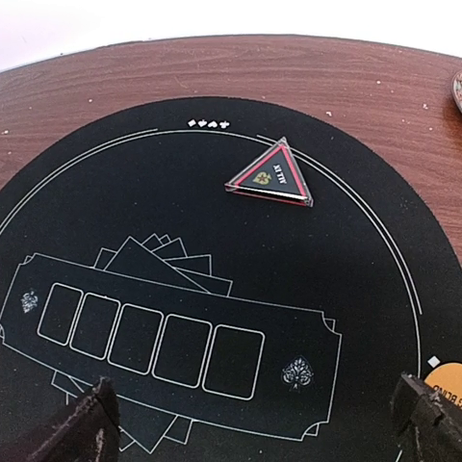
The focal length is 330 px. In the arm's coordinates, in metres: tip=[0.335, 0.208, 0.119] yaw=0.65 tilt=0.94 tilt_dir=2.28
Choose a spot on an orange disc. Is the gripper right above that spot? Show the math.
Orange disc: pixel (455, 387)
Where the gripper would land: (272, 401)
Gap right in the image ≈ 0.124 m
Gap up in the image ≈ -0.006 m (as if seen from straight overhead; perspective puts the point's pixel above the landing spot)
Image right, in the arm's axes = (cos(yaw), sin(yaw)) = (cos(0.65), sin(0.65)) = (0.796, 0.605)
Image up, in the arm's axes = (-sin(yaw), cos(yaw)) = (-0.605, 0.796)
Move = gap right × image right + gap up × image up = 0.124 × (0.796, 0.605) + (-0.006) × (-0.605, 0.796) = (0.102, 0.070) m
New position = tip + move = (0.335, 0.208) + (0.102, 0.070) = (0.437, 0.278) m
Distance to move = √(0.102² + 0.070²) = 0.124 m
Lined up (within 0.02 m)? 0.124 ≥ 0.02, so no
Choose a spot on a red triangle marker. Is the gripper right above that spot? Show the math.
Red triangle marker: pixel (273, 176)
Where the gripper would land: (272, 401)
Gap right in the image ≈ 0.006 m
Gap up in the image ≈ 0.167 m
Image right, in the arm's axes = (cos(yaw), sin(yaw)) = (cos(0.65), sin(0.65)) = (0.796, 0.605)
Image up, in the arm's axes = (-sin(yaw), cos(yaw)) = (-0.605, 0.796)
Move = gap right × image right + gap up × image up = 0.006 × (0.796, 0.605) + 0.167 × (-0.605, 0.796) = (-0.096, 0.137) m
New position = tip + move = (0.335, 0.208) + (-0.096, 0.137) = (0.239, 0.345) m
Distance to move = √((-0.096)² + 0.137²) = 0.167 m
Lined up (within 0.02 m)? 0.167 ≥ 0.02, so no
